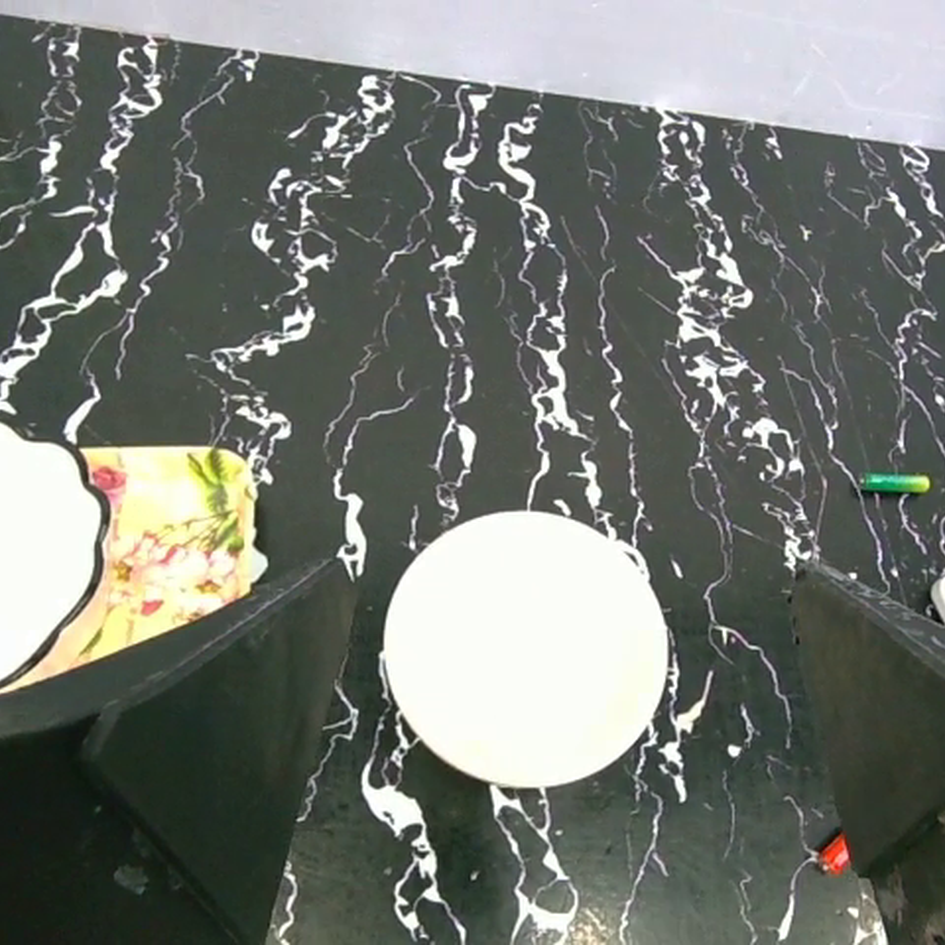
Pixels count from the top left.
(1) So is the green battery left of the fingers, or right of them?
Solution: right
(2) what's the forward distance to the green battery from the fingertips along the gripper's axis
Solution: about 8.4 inches
